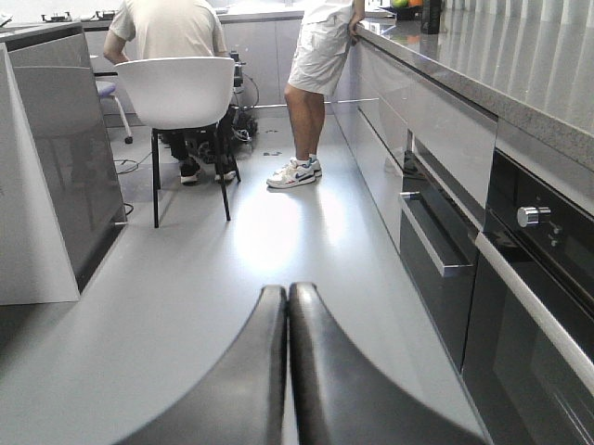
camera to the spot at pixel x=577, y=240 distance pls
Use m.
Around 0.619 m.
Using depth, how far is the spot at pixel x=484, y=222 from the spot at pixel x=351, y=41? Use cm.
Somewhere around 160.0 cm.
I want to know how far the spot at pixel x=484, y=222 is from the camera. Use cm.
Roughly 90.8 cm.
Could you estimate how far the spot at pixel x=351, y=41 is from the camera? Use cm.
I'd say 226.9 cm.
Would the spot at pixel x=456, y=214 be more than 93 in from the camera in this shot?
no
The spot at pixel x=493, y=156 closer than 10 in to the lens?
no
